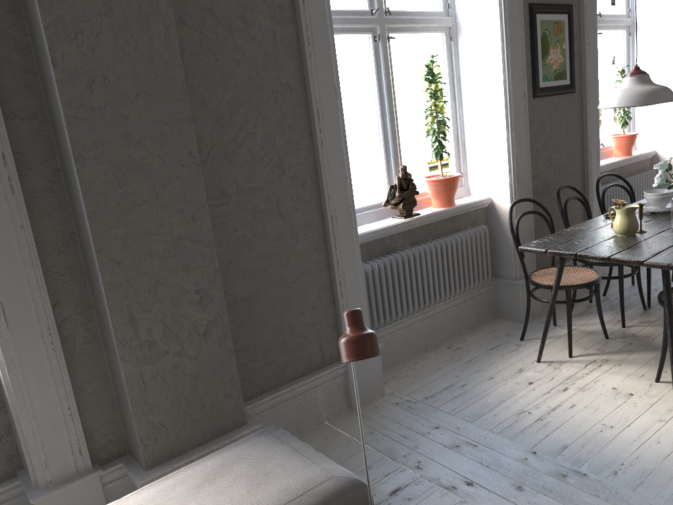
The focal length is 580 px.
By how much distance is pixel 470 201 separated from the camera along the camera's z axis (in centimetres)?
400

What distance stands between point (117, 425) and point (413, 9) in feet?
24.9

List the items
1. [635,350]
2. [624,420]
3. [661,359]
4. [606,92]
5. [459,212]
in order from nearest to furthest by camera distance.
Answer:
[624,420] → [661,359] → [635,350] → [459,212] → [606,92]

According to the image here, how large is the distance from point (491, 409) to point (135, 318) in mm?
1841

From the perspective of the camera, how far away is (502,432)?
2.84 metres

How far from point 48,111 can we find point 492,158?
2.78 meters

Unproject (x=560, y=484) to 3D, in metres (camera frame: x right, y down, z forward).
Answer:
(0.83, 0.96, 2.41)

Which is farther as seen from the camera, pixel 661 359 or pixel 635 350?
pixel 635 350

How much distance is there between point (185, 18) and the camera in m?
2.45

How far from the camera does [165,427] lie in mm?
2376

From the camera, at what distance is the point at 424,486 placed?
98.6 inches

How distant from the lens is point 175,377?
93.7 inches

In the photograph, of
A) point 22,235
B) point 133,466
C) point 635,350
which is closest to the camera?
point 22,235

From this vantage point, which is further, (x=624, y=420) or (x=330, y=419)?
(x=330, y=419)

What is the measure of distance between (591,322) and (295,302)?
2.20 metres

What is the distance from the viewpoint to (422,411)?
10.2ft

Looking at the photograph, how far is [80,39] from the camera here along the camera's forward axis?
2.03 meters

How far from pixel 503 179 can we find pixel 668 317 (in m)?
1.47

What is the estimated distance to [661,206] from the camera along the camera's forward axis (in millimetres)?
3772

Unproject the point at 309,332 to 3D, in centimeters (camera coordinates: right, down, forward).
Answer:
(-27, 42, 303)

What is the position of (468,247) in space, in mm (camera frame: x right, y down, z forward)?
(721, -33, 3938)

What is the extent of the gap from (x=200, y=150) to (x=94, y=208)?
23.0 inches

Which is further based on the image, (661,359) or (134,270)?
(661,359)
